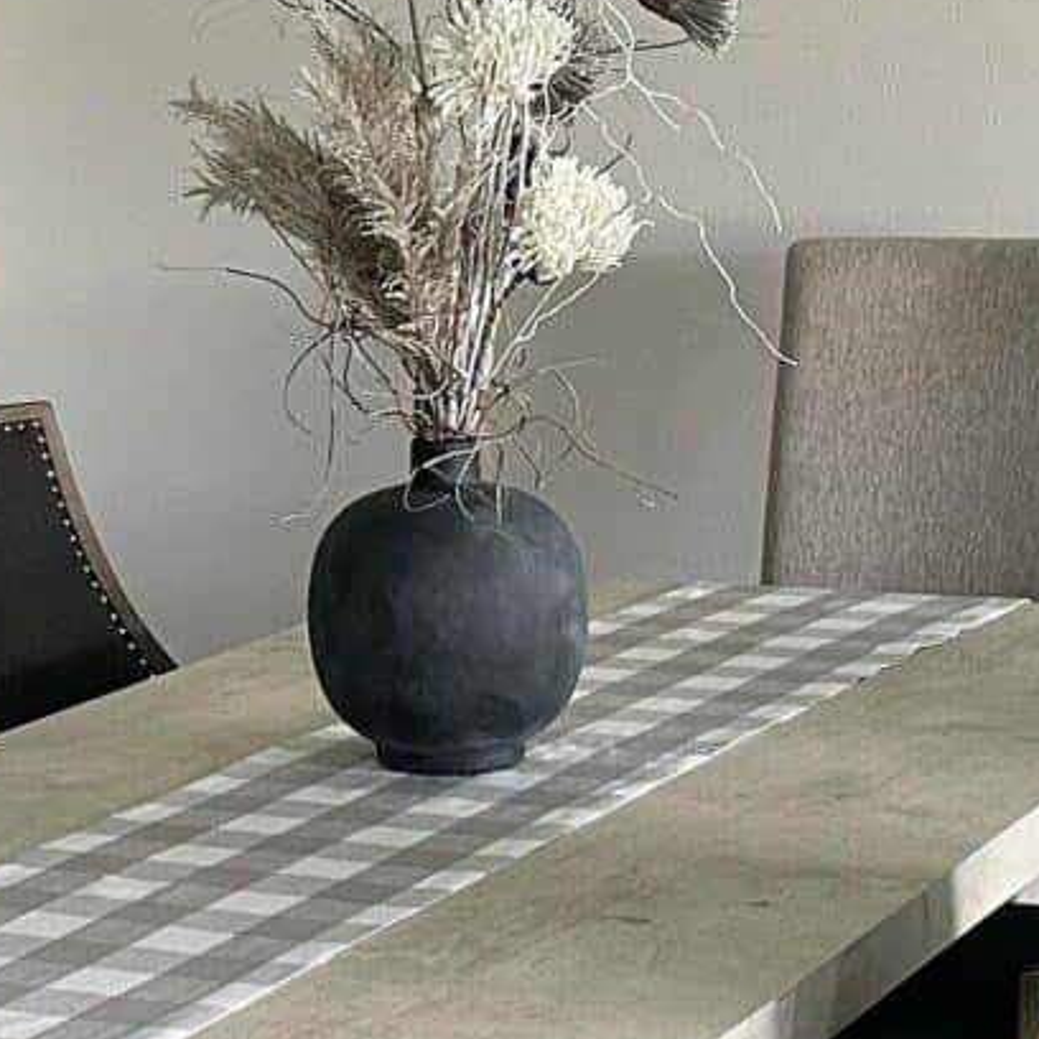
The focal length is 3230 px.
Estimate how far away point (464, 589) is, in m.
2.771
